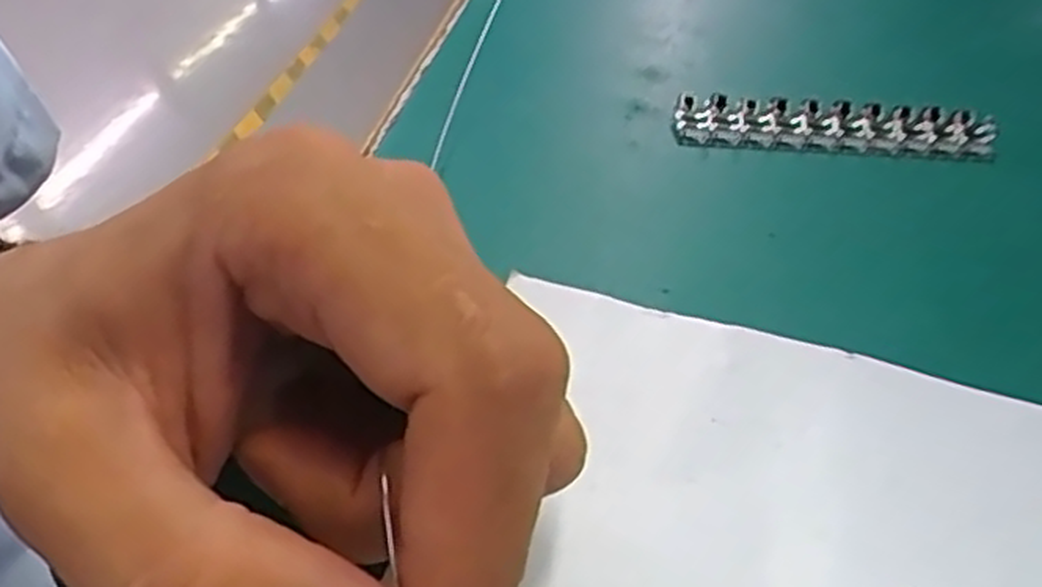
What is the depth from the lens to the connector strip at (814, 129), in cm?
30.4
